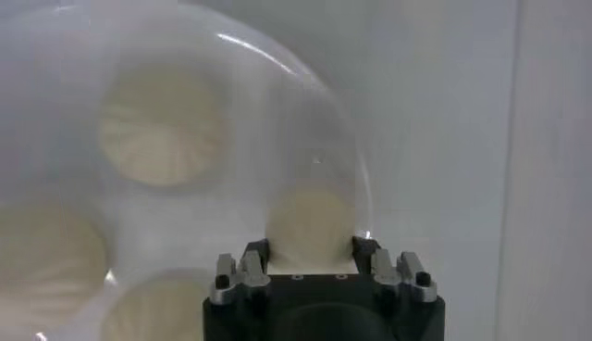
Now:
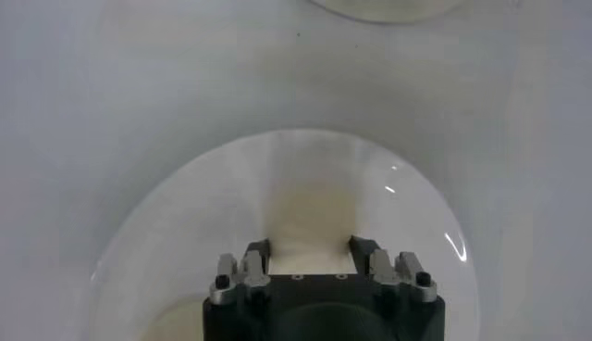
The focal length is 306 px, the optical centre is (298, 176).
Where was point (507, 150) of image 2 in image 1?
[405, 53]
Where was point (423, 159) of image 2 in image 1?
[313, 56]
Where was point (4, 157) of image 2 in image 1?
out of view
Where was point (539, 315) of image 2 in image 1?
[442, 224]
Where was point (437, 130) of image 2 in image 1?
[328, 25]
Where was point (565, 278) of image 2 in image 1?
[466, 187]
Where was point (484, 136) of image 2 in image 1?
[380, 36]
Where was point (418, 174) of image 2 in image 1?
[300, 63]
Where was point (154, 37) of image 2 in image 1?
out of view
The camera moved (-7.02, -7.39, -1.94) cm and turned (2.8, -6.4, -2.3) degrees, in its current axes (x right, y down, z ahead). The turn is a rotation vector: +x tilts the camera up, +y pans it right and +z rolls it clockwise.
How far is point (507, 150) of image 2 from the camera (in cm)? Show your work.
In image 1: (405, 53)
Lens distortion: small
Corrected for the turn = (405, 53) rotated by (-2.8, 6.4, 2.3) degrees = (447, 70)
Shift in y = 70 - 150 = -80 px
Pixels from centre = 70 - 176 = -106 px
Depth = (focal length · move down - pixels from centre · move ahead) / shift = (306 · (-7.39) - (-106) · (-1.94)) / (-80) = (-2261.34 - 205.64) / (-80) = -2466.98 / (-80) = 30.8 cm
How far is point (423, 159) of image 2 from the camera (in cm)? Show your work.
In image 1: (313, 56)
Lens distortion: small
Corrected for the turn = (313, 56) rotated by (-2.8, 6.4, 2.3) degrees = (352, 73)
Shift in y = 73 - 159 = -86 px
Pixels from centre = 73 - 176 = -103 px
Depth = (focal length · move down - pixels from centre · move ahead) / shift = (306 · (-7.39) - (-103) · (-1.94)) / (-86) = (-2261.34 - 199.82) / (-86) = -2461.16 / (-86) = 28.6 cm
